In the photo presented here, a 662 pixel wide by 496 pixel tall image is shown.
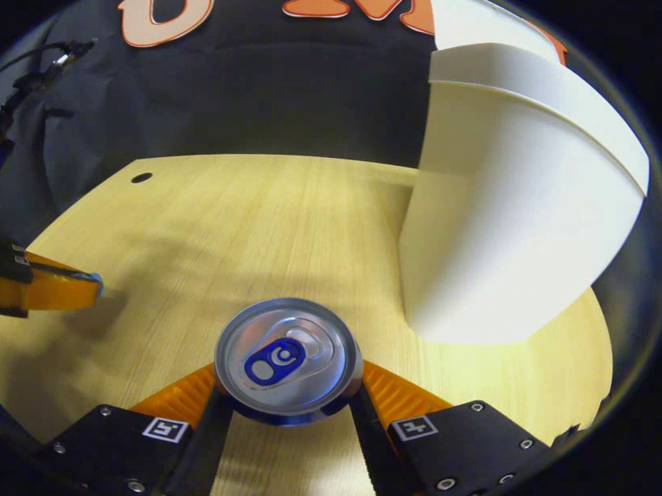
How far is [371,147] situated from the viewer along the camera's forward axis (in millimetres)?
502

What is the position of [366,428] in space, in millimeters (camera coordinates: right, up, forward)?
(19, -83, 80)

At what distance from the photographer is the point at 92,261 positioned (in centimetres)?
24.3

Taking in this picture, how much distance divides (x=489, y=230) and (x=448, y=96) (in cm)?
13.0

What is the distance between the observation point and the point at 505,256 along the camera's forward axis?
15.1 cm

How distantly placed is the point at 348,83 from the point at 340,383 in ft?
1.657

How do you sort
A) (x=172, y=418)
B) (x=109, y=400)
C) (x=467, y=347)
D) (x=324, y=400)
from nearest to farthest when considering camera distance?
(x=172, y=418) → (x=324, y=400) → (x=109, y=400) → (x=467, y=347)

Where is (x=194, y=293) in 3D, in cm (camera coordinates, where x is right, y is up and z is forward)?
(-14.3, -5.5, 23.9)

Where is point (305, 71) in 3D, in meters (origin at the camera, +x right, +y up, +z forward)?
(-0.028, 0.373, 0.366)

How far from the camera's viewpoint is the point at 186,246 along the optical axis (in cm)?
29.1

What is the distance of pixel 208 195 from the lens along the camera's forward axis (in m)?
0.387

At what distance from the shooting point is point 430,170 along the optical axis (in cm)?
23.3

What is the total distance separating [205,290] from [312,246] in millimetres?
142

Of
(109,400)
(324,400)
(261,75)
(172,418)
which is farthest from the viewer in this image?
(261,75)

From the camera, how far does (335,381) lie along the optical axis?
0.099 meters

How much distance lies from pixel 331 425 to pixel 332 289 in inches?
6.20

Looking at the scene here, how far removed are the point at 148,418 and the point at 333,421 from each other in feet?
0.500

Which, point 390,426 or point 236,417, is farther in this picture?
point 236,417

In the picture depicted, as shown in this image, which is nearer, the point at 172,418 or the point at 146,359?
the point at 172,418

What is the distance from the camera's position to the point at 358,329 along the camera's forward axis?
23.5 cm

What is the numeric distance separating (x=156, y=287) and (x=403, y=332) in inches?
10.78

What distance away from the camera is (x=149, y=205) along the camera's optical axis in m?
0.354

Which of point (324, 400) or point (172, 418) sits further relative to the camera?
point (324, 400)
